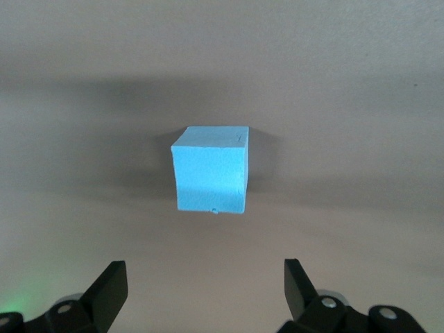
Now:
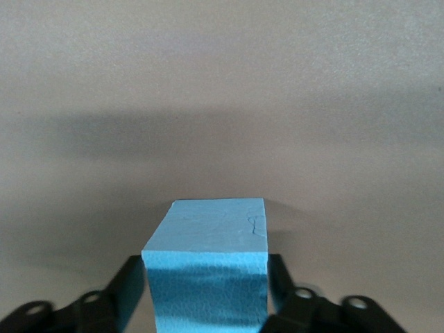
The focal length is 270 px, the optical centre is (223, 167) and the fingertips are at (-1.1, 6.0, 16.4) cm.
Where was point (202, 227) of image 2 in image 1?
[207, 138]
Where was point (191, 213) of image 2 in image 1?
[200, 132]
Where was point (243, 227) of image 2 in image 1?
[232, 138]
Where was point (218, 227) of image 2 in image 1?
[217, 138]
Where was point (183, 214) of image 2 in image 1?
[195, 132]
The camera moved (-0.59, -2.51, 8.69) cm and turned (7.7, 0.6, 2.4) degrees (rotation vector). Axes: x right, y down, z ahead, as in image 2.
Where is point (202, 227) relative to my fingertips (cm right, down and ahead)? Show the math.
Same point in image 1: (207, 138)
Lens distortion: small
With the camera's turn undone = (207, 138) rotated by (-7.7, -0.6, -2.4) degrees = (204, 175)
Shift in y = 175 - 227 = -52 px
Pixels from centre = 175 - 167 = 8 px
Depth = (focal length × move down - pixels from centre × move ahead) / shift = (270 × (-2.51) - 8 × 8.69) / (-52) = (-677.7 - 69.52) / (-52) = -747.22 / (-52) = 14.4 cm
Right of the camera = (x - centre x) × depth / focal length = (202 - 223) × 14.4 / 270 = -1.1 cm
Down from the camera = (y - centre y) × depth / focal length = (227 - 167) × 14.4 / 270 = 3.2 cm
Offset = (right, down, depth) - fingertips = (-1.1, 3.2, 14.4) - (-1.1, 6.0, 16.4) = (0.0, -2.8, -2.0) cm
Between the fingers? no
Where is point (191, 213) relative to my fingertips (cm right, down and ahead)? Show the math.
Same point in image 1: (200, 132)
Lens distortion: small
With the camera's turn undone = (200, 132) rotated by (-7.7, -0.6, -2.4) degrees = (197, 169)
Shift in y = 169 - 213 = -44 px
Pixels from centre = 169 - 167 = 2 px
Depth = (focal length × move down - pixels from centre × move ahead) / shift = (270 × (-2.51) - 2 × 8.69) / (-44) = (-677.7 - 17.38) / (-44) = -695.08 / (-44) = 15.8 cm
Right of the camera = (x - centre x) × depth / focal length = (191 - 223) × 15.8 / 270 = -1.9 cm
Down from the camera = (y - centre y) × depth / focal length = (213 - 167) × 15.8 / 270 = 2.7 cm
Offset = (right, down, depth) - fingertips = (-1.9, 2.7, 15.8) - (-1.1, 6.0, 16.4) = (-0.8, -3.3, -0.6) cm
Between the fingers? no
